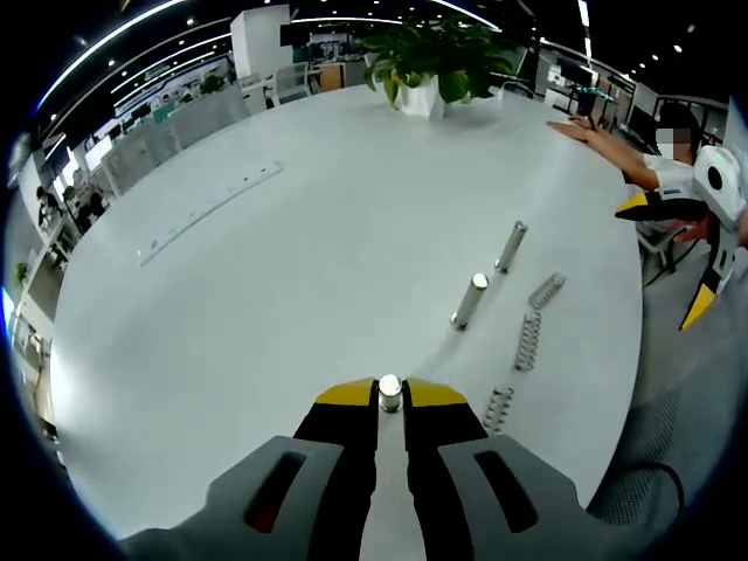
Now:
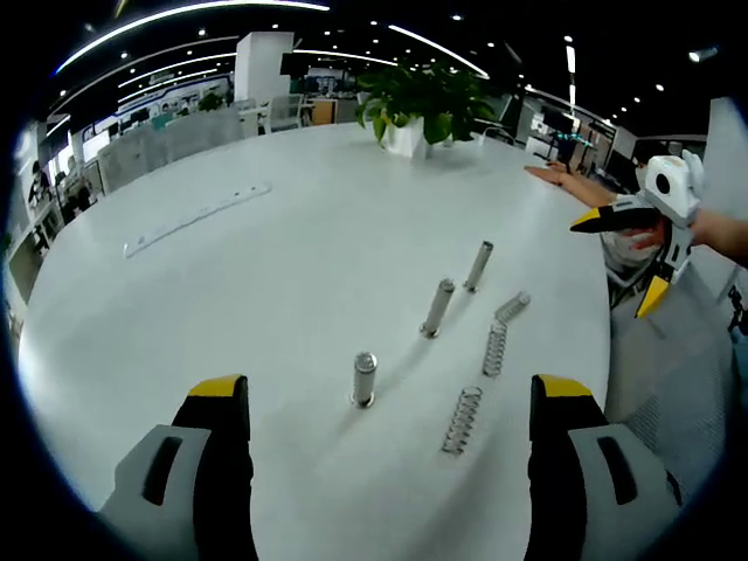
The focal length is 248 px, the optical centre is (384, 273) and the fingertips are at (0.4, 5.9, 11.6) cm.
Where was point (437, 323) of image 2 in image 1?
[468, 316]
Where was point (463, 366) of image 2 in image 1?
[495, 361]
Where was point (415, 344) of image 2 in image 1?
[445, 338]
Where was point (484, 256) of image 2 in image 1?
[517, 238]
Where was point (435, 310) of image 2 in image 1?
[466, 304]
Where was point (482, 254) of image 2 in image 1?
[514, 235]
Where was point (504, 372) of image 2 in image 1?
[536, 366]
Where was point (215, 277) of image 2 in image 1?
[233, 276]
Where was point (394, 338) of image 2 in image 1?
[424, 332]
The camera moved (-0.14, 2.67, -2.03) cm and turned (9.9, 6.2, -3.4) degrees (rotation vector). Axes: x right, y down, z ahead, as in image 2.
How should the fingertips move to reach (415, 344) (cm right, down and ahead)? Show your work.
In image 1: (445, 338)
Lens distortion: small
Without the rotation = (445, 338) rotated by (-9.9, -6.2, 3.4) degrees = (415, 388)
Parallax in y = 388 - 344 = 44 px
Pixels from centre = 388 - 273 = 115 px
Depth = (focal length * move down - pixels from centre * move ahead) / parallax = (248 * 2.67 - 115 * (-2.03)) / 44 = (662.16 - (-233.45)) / 44 = 895.61 / 44 = 20.4 cm
Right of the camera ~ 2.6 cm
Down from the camera ~ 6.0 cm
From the fingertips = (right, down, depth) - fingertips = (2.6, 6.0, 20.4) - (0.4, 5.9, 11.6) = (2.2, 0.1, 8.8) cm
Between the fingers? no
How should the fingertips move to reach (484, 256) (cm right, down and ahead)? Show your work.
In image 1: (517, 238)
Lens distortion: large, but it mostly cancels out here
Without the rotation = (517, 238) rotated by (-9.9, -6.2, 3.4) degrees = (484, 288)
Parallax in y = 288 - 256 = 32 px
Pixels from centre = 288 - 273 = 15 px
Depth = (focal length * move down - pixels from centre * move ahead) / parallax = (248 * 2.67 - 15 * (-2.03)) / 32 = (662.16 - (-30.45)) / 32 = 692.61 / 32 = 21.6 cm
Right of the camera ~ 9.2 cm
Down from the camera ~ -1.5 cm
From the fingertips = (right, down, depth) - fingertips = (9.2, -1.5, 21.6) - (0.4, 5.9, 11.6) = (8.8, -7.4, 10.0) cm
Between the fingers? no
